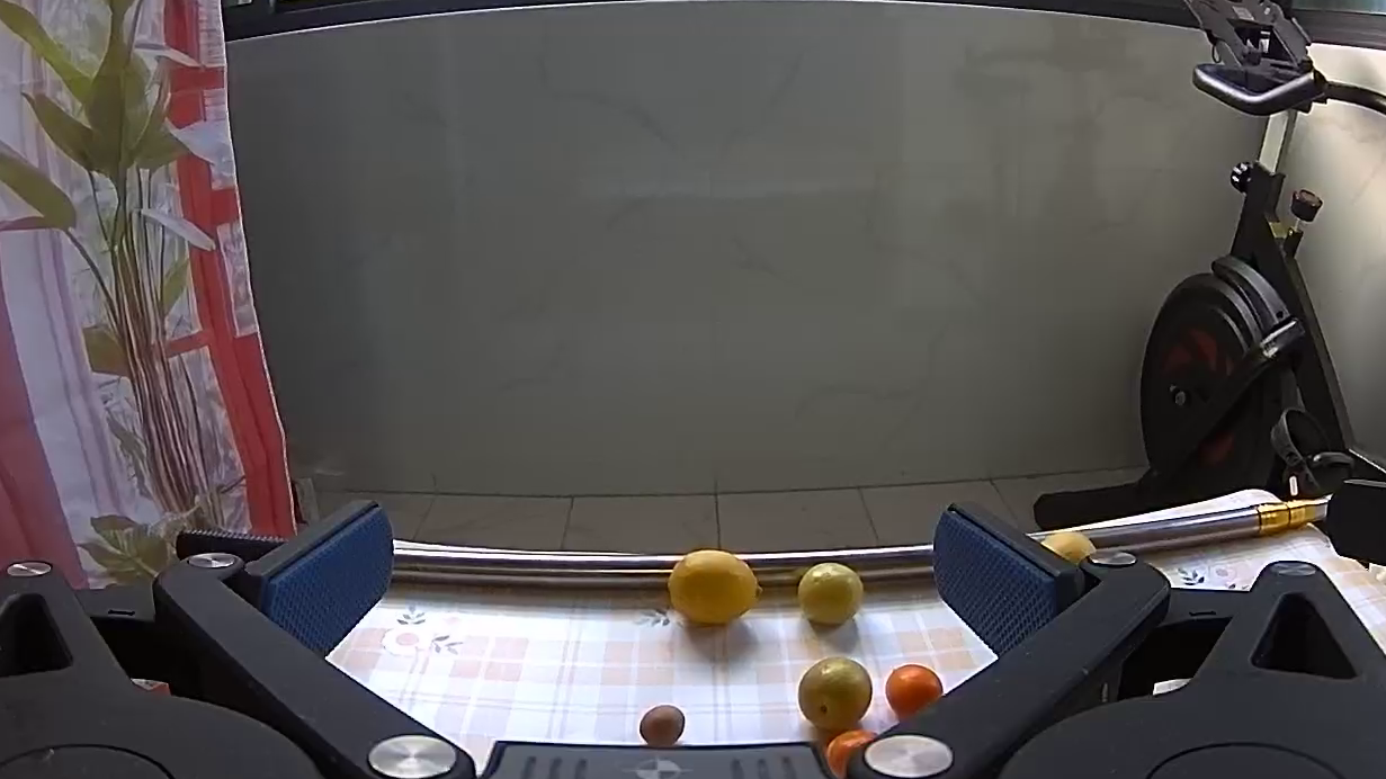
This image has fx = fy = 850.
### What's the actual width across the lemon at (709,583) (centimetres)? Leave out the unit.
5.7

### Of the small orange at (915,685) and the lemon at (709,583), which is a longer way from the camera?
lemon

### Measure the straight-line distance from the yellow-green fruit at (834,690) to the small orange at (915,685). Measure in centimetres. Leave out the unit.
5.5

